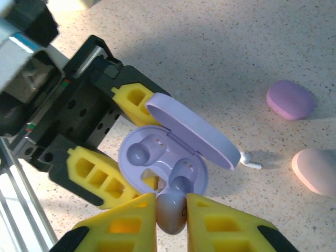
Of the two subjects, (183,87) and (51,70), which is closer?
(51,70)

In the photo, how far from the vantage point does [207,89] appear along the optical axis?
12.57 inches

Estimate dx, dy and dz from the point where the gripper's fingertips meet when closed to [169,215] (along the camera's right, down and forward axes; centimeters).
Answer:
(-0.1, 0.3, -0.6)

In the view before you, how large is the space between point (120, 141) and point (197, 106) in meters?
0.13

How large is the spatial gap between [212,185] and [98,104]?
194 millimetres

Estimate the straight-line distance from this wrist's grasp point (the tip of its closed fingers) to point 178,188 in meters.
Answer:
0.008

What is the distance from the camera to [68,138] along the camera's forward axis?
0.13 m

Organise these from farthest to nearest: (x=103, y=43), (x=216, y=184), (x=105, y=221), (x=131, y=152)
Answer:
(x=216, y=184)
(x=103, y=43)
(x=131, y=152)
(x=105, y=221)

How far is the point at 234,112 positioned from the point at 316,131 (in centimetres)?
10.9

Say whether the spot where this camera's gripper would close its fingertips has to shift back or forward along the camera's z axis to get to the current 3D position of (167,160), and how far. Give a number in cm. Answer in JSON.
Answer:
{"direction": "forward", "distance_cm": 3.2}

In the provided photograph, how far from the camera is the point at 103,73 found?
0.13 m

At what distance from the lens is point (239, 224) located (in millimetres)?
64

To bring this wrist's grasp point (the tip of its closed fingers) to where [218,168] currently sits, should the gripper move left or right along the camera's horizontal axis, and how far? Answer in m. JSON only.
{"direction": "right", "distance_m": 0.068}

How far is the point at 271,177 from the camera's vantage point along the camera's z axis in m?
0.27

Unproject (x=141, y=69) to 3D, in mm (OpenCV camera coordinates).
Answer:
(-47, -100, 352)

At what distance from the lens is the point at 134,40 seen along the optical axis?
14.60 inches

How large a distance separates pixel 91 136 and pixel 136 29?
281 millimetres

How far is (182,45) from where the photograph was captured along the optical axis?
349mm

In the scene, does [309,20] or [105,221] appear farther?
[309,20]

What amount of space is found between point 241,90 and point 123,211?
0.915ft

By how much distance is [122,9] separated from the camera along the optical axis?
39.6 centimetres

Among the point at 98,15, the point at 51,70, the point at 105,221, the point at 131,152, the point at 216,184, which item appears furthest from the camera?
the point at 98,15

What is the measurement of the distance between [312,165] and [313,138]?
0.163 ft

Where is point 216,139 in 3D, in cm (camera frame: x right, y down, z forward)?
(2.2, 0.5, 9.5)

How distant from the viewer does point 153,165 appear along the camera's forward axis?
12.3 centimetres

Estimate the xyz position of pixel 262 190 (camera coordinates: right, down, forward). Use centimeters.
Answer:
(12.2, 8.2, 26.7)
